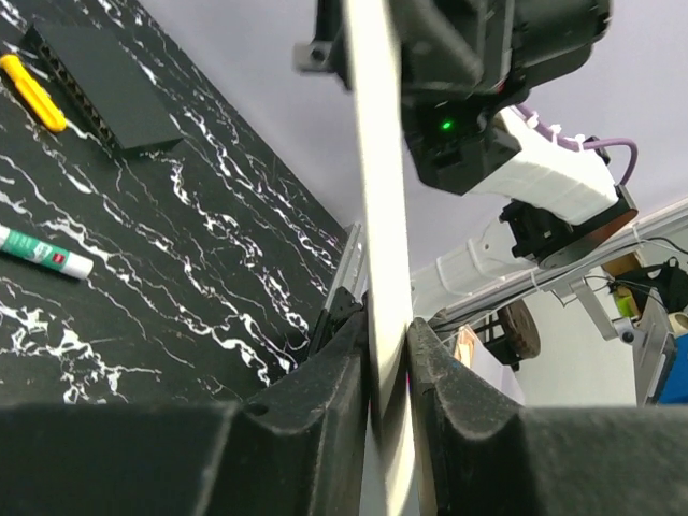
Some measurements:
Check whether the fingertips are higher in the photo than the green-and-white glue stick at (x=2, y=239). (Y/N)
N
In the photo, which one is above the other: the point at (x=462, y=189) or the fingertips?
the point at (x=462, y=189)
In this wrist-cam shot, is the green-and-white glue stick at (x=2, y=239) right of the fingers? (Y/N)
N
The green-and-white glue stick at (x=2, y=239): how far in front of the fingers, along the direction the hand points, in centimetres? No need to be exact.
18 centimetres
